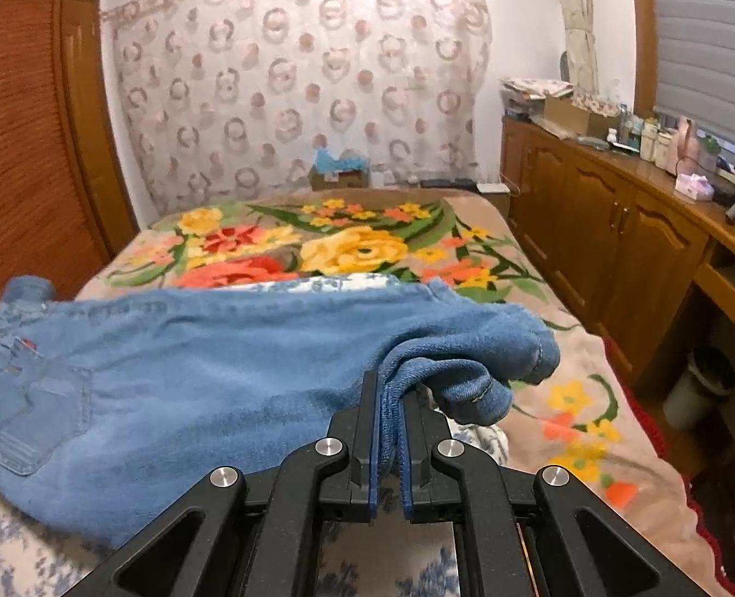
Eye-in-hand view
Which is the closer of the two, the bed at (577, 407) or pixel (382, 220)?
The bed at (577, 407)

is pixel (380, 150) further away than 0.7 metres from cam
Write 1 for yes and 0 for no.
1

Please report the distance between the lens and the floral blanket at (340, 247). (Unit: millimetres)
996 millimetres

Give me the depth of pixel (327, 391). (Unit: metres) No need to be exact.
0.13 metres

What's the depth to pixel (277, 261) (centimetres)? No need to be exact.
96 centimetres

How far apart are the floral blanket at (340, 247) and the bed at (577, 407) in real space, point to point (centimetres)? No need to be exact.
76 centimetres

